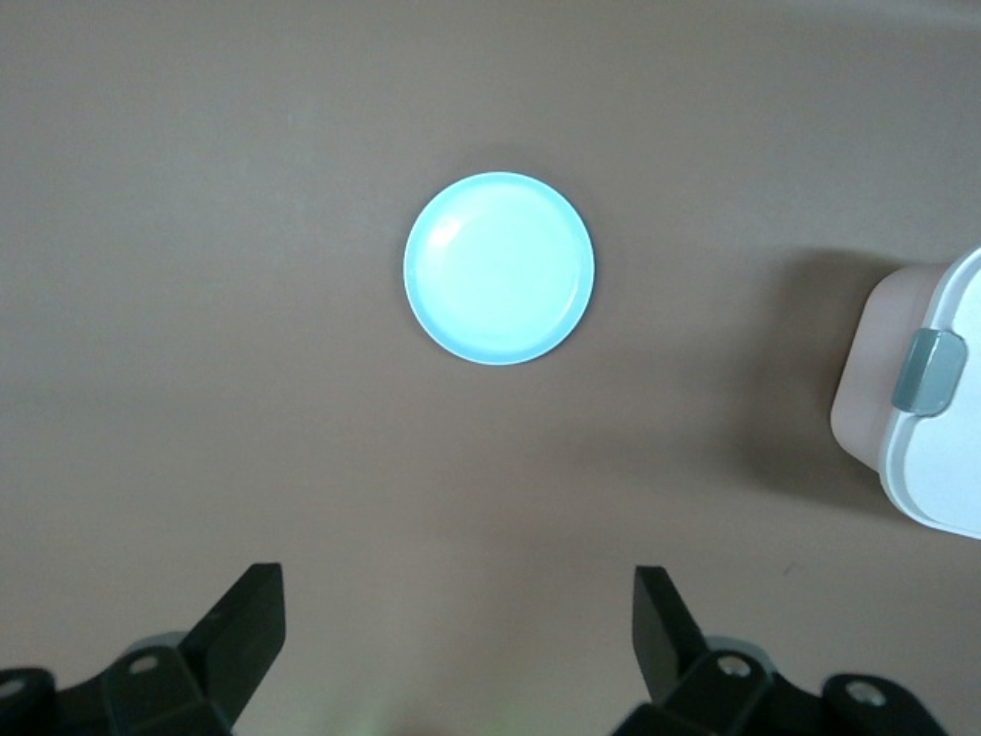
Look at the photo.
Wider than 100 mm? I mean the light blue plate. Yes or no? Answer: Yes.
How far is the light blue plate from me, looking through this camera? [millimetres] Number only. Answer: 587
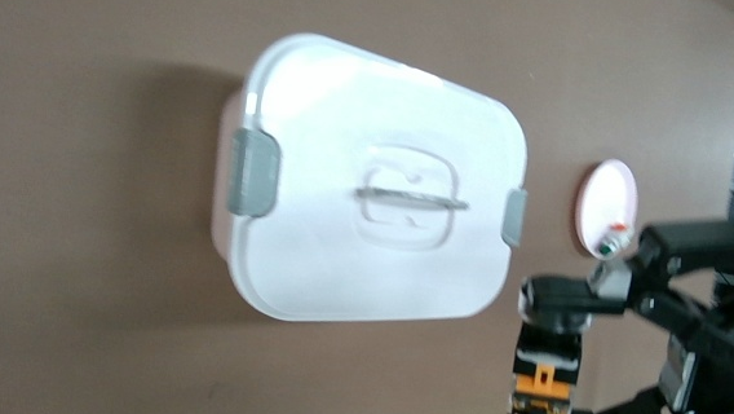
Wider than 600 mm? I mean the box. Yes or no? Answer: No.
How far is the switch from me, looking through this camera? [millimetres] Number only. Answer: 223
